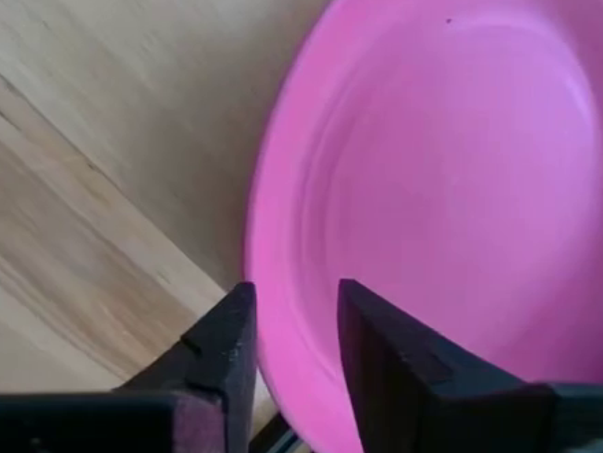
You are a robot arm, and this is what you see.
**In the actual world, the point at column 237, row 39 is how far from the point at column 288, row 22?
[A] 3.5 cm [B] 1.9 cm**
A

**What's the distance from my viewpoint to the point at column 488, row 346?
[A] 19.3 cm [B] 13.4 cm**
A

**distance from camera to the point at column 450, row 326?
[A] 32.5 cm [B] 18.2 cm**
B

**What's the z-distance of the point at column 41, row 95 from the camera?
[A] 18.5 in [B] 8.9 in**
B

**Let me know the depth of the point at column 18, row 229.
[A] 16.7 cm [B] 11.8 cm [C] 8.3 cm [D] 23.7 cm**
D

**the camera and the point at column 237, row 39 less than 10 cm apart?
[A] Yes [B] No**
B

